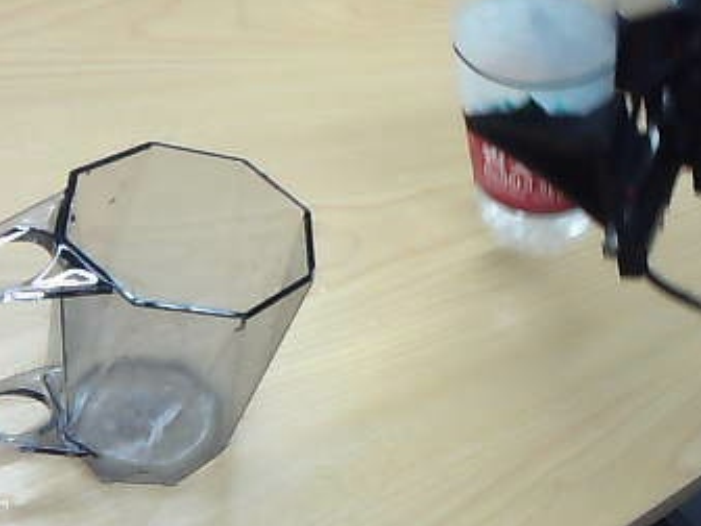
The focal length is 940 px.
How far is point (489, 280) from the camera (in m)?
0.502
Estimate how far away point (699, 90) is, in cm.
36.2
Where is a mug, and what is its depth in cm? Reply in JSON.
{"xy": [178, 274], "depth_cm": 34.2}
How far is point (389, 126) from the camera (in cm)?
57.2
